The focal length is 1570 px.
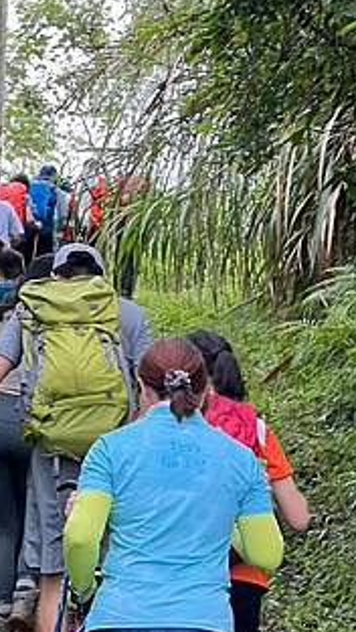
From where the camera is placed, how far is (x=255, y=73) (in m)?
8.80

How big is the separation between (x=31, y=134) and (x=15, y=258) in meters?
22.6

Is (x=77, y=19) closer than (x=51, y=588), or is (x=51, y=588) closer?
(x=51, y=588)

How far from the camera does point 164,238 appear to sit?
11797mm

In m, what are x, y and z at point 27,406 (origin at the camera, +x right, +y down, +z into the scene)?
(-0.60, 0.36, 6.26)

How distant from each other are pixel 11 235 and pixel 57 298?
17.2ft

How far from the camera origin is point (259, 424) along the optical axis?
16.5 ft

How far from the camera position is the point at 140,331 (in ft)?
20.7

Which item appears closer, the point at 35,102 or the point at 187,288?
the point at 187,288

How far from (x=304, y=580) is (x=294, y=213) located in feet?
16.6

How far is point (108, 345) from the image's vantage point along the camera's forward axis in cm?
614

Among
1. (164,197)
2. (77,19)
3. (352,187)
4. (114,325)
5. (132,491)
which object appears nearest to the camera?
(132,491)

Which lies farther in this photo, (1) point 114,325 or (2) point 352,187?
(2) point 352,187

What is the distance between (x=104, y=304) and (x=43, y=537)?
98 cm

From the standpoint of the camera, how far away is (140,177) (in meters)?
11.7

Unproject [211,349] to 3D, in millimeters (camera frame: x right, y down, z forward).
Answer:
(109, 109, 5117)

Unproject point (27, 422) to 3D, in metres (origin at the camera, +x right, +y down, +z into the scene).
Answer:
(-0.60, 0.42, 6.21)

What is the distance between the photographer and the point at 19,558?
6.92m

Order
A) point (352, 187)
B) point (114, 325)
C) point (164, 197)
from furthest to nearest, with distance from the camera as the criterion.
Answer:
point (164, 197) → point (352, 187) → point (114, 325)

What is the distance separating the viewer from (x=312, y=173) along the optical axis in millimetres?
12601

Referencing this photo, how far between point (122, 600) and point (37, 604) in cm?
254

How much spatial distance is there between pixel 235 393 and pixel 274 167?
25.8ft
